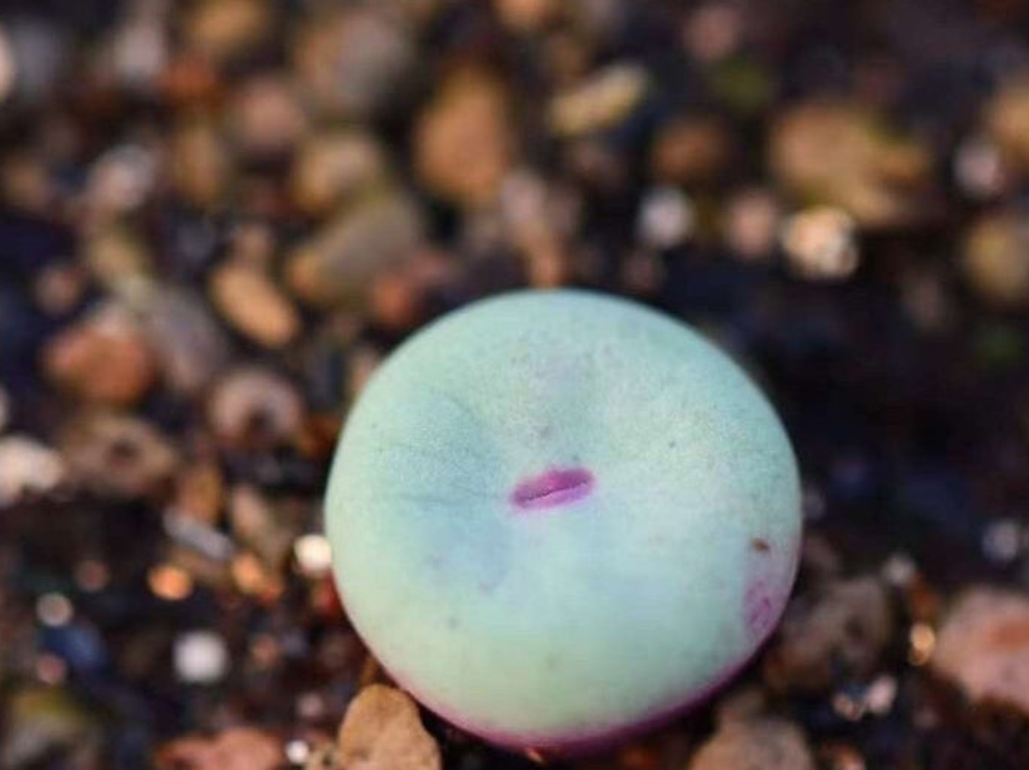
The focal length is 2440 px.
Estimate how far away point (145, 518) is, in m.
0.077
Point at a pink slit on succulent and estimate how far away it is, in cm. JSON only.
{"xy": [553, 488], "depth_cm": 6.4}
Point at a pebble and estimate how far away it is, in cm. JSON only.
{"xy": [1022, 655], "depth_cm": 7.1}
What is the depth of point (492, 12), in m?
0.084
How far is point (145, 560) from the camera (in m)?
0.076
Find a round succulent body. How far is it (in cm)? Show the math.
Position in the image: (562, 518)
Endpoints: (329, 505), (799, 527)
Apparent size = √((799 − 329)² + (527 − 505)²) = 471 px
Real size ≈ 1.2 cm
Distance = focal length × real size / apparent size = 2440 × 1.2 / 471 = 6.2 cm
